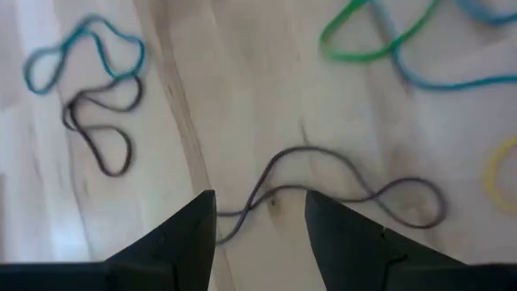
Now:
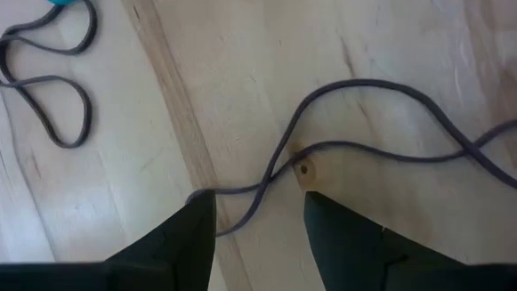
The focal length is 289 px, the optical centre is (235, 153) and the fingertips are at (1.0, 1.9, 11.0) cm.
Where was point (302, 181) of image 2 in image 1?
[272, 210]
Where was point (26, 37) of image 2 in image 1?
[90, 97]
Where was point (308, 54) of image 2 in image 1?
[279, 128]
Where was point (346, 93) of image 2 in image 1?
[301, 155]
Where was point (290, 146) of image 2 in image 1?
[265, 185]
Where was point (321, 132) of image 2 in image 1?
[285, 178]
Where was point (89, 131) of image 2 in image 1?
[128, 166]
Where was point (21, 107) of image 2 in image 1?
[80, 145]
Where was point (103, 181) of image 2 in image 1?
[134, 203]
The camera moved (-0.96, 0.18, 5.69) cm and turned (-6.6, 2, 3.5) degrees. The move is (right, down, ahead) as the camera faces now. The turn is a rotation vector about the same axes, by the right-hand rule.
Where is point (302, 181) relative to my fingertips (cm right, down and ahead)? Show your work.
Match in image 1: (272, 210)
Lens distortion: small
With the camera's turn undone = (272, 210) rotated by (6.6, -2, -3.5) degrees = (264, 174)
Parallax in x = 264 - 302 = -38 px
Pixels from centre = 264 - 235 = 29 px
Depth = (focal length × move right - pixels from centre × move ahead) / parallax = (289 × (-0.96) - 29 × 5.69) / (-38) = (-277.44 - 165.01) / (-38) = -442.45 / (-38) = 11.6 cm
Right of the camera = (x - centre x) × depth / focal length = (302 - 235) × 11.6 / 289 = 2.7 cm
Down from the camera = (y - centre y) × depth / focal length = (181 - 153) × 11.6 / 289 = 1.1 cm
From the fingertips = (right, down, depth) - fingertips = (2.7, 1.1, 11.6) - (1.0, 1.9, 11.0) = (1.7, -0.8, 0.6) cm
Would closing now pinch that exact spot? maybe
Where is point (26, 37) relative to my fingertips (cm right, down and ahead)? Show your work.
Match in image 1: (90, 97)
Lens distortion: small
With the camera's turn undone = (90, 97) rotated by (6.6, -2, -3.5) degrees = (68, 70)
Parallax in x = 68 - 26 = 42 px
Pixels from centre = 68 - 235 = -167 px
Depth = (focal length × move right - pixels from centre × move ahead) / parallax = (289 × (-0.96) - (-167) × 5.69) / 42 = (-277.44 - (-950.23)) / 42 = 672.79 / 42 = 16.0 cm
Right of the camera ≈ -11.8 cm
Down from the camera ≈ -6.5 cm
From the fingertips = (right, down, depth) - fingertips = (-11.8, -6.5, 16.0) - (1.0, 1.9, 11.0) = (-12.8, -8.4, 5.0) cm
Would closing now pinch that exact spot? no
